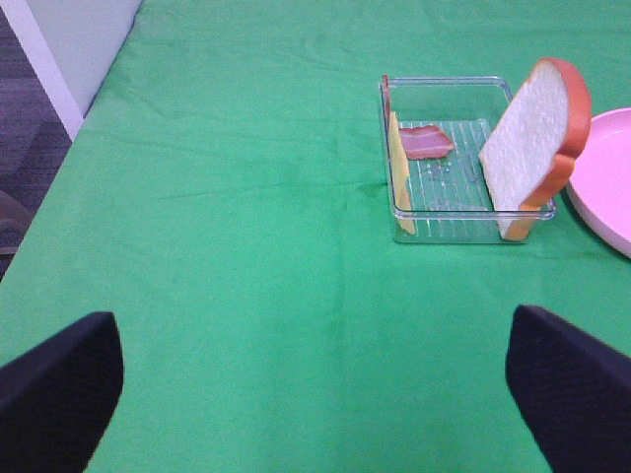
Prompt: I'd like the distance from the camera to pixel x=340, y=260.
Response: Depth: 430 millimetres.

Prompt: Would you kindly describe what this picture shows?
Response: A clear or wire basket holding what look like a bread slice and other food-like pieces sits on a green surface, with part of a pink round item at the right edge and two dark gripper fingers at the bottom corners.

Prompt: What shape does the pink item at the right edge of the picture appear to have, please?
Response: It appears to be round, though only part of it is visible.

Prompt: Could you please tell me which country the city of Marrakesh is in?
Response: Marrakesh is in Morocco.

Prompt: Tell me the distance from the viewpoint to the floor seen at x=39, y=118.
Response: I'd estimate 1567 millimetres.

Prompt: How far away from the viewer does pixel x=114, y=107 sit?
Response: Maybe 572 millimetres.

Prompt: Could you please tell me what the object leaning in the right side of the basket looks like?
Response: It looks like a slice of bread with a brown crust.

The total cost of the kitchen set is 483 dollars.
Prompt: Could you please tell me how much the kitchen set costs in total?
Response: 483 dollars

